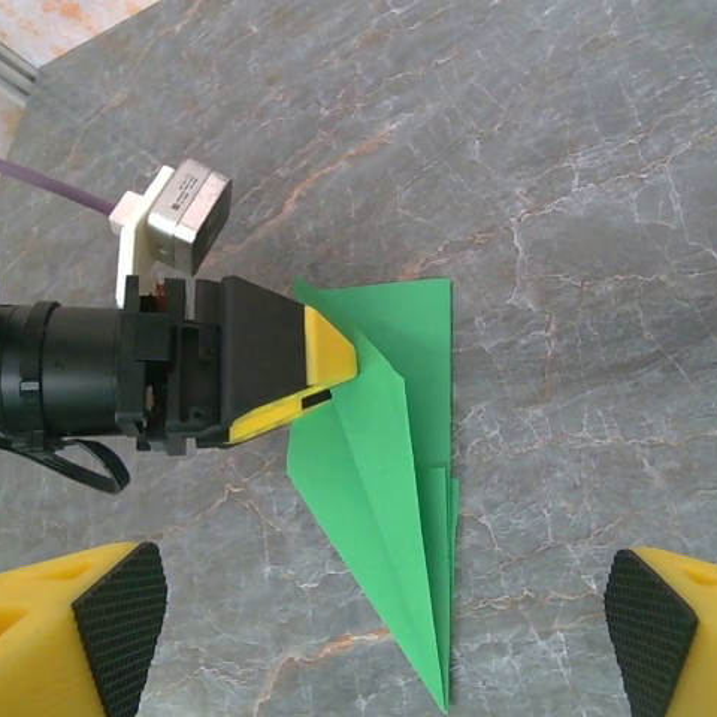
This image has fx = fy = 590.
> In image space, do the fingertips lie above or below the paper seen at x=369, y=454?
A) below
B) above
A)
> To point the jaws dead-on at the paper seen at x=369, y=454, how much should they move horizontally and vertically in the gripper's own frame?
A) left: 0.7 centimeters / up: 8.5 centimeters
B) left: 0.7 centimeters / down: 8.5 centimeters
B)
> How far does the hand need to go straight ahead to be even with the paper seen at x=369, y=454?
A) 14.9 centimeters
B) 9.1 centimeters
A)
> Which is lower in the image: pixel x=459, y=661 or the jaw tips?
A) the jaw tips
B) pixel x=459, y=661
B)
